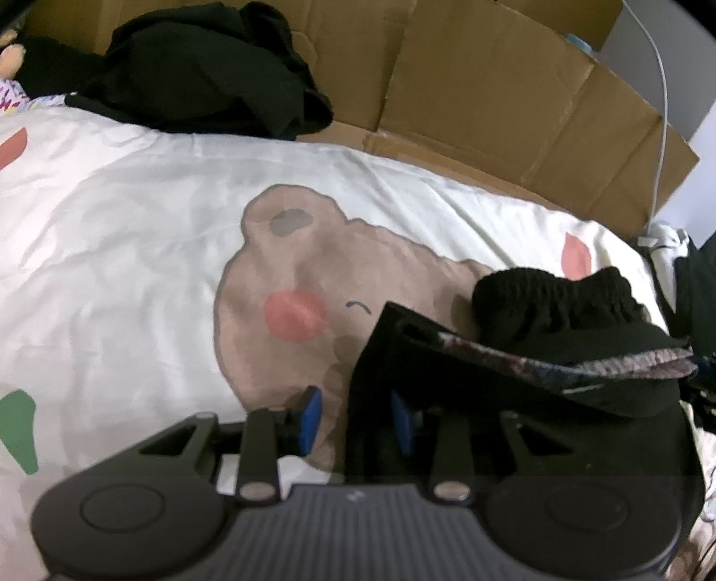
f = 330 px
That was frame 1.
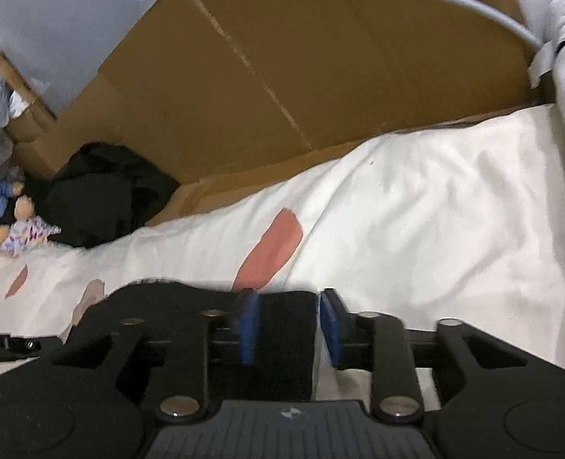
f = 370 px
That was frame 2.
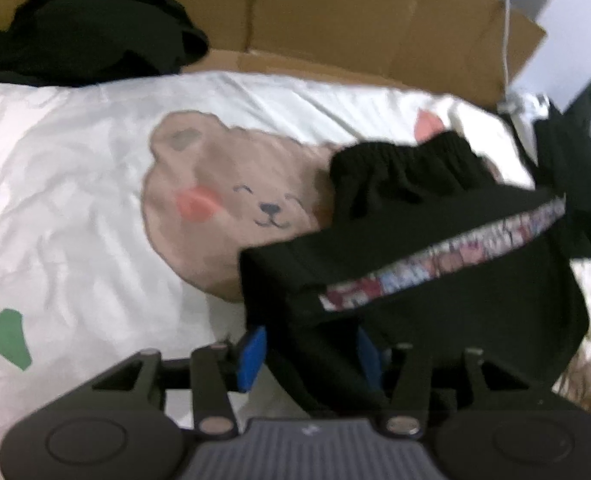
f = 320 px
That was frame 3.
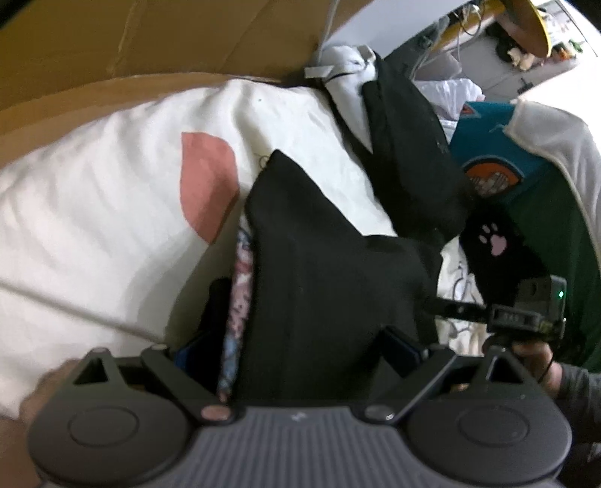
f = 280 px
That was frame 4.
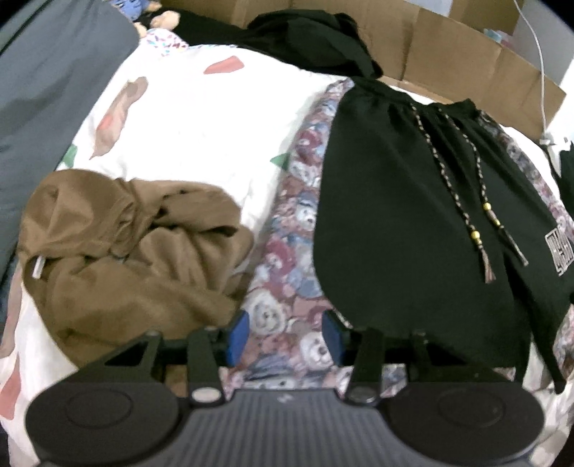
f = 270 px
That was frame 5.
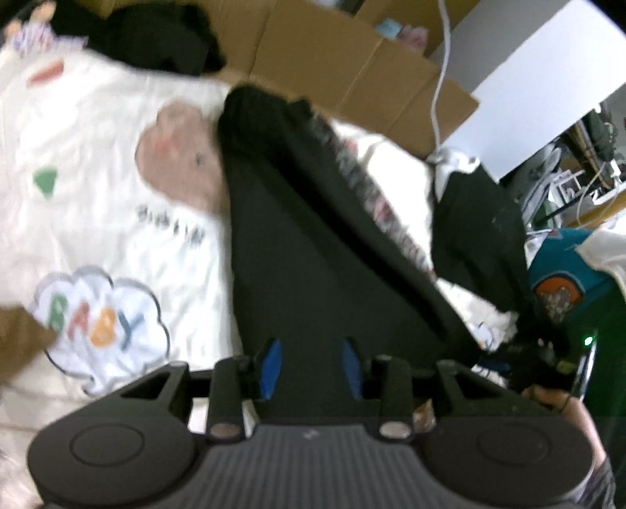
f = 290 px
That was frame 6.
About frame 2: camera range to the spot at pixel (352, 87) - 11.3 inches
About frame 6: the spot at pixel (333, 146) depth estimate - 16.9 inches
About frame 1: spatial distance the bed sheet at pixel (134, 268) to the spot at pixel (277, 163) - 5.5 inches
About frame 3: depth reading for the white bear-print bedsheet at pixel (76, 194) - 8.5 inches
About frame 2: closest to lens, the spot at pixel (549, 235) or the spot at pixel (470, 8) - the spot at pixel (549, 235)
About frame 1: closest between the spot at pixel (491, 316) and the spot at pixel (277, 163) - the spot at pixel (491, 316)
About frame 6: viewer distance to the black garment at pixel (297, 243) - 13.9 inches
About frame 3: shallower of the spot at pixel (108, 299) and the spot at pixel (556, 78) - the spot at pixel (108, 299)
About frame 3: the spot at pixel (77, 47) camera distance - 9.2 inches
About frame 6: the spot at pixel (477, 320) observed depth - 17.9 inches
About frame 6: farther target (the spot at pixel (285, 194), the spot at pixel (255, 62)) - the spot at pixel (255, 62)
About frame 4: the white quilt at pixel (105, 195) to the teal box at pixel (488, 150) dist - 23.2 inches
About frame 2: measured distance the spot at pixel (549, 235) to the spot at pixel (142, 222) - 19.8 inches
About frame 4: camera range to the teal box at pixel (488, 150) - 16.4 inches
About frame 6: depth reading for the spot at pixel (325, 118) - 16.9 inches
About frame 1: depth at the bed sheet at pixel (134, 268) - 6.6 inches
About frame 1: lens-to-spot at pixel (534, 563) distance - 1.5 inches
